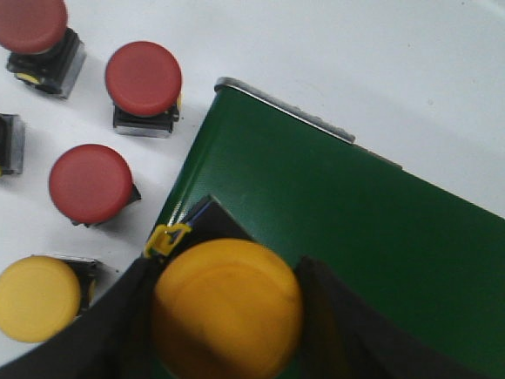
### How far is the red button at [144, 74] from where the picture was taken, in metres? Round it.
The camera is 0.21 metres from the red button at [144, 74].

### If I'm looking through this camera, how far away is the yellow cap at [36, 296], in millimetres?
Its depth is about 193 millimetres.

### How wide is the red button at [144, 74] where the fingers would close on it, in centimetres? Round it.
Maybe 4 centimetres.

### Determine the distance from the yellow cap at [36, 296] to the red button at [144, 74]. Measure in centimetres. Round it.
approx 12 centimetres

